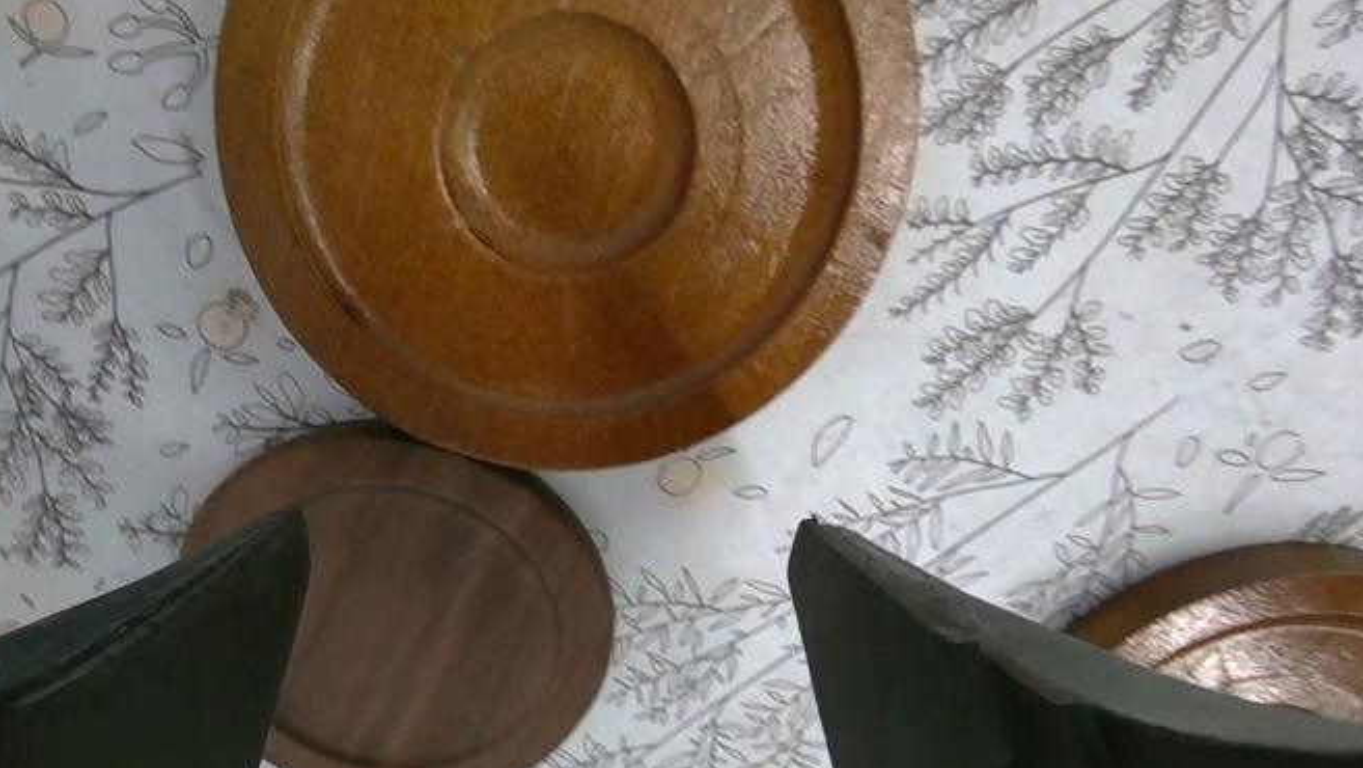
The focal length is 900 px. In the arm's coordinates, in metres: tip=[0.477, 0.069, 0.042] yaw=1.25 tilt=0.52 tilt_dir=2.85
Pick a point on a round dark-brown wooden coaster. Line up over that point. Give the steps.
Round dark-brown wooden coaster: pixel (457, 615)
Where the gripper would land: (552, 499)
Offset right in the image ≈ -0.019 m
Offset up in the image ≈ -0.026 m
Image right, in the arm's axes = (cos(yaw), sin(yaw)) = (cos(1.25), sin(1.25)) = (0.315, 0.949)
Image up, in the arm's axes = (-sin(yaw), cos(yaw)) = (-0.949, 0.315)
Move = offset right · image right + offset up · image up = -0.019 · (0.315, 0.949) + (-0.026) · (-0.949, 0.315) = (0.019, -0.026) m
Target = tip + move = (0.477, 0.069) + (0.019, -0.026) = (0.496, 0.043) m
Length of the move = √(0.019² + (-0.026)²) = 0.032 m
Lined up before moving (within 0.02 m)? 0.032 ≥ 0.02, so no
